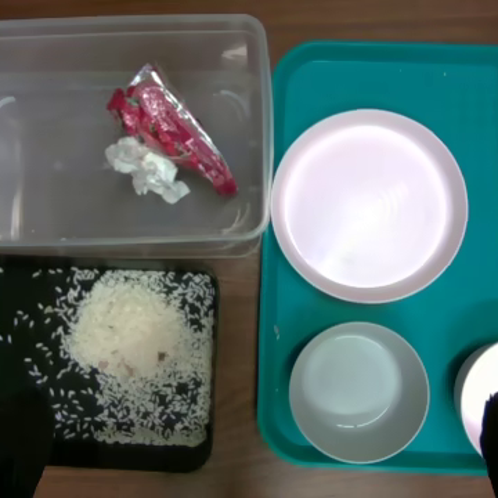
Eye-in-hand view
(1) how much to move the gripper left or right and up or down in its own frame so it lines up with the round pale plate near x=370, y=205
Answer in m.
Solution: right: 0.098m and down: 0.082m
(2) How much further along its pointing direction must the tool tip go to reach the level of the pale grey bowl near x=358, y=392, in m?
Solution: approx. 0.252m
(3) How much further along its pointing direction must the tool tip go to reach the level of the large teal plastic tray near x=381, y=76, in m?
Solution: approx. 0.417m
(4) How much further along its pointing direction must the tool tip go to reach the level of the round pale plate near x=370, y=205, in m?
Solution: approx. 0.345m
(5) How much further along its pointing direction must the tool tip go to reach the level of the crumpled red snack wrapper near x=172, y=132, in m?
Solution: approx. 0.324m
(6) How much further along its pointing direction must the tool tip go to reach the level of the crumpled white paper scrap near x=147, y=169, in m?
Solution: approx. 0.326m
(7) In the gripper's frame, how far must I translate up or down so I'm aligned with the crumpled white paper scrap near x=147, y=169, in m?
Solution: down: 0.041m
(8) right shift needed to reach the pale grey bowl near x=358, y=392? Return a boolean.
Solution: true
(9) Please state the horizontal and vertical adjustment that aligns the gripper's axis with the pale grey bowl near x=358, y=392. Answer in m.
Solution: right: 0.084m and down: 0.236m
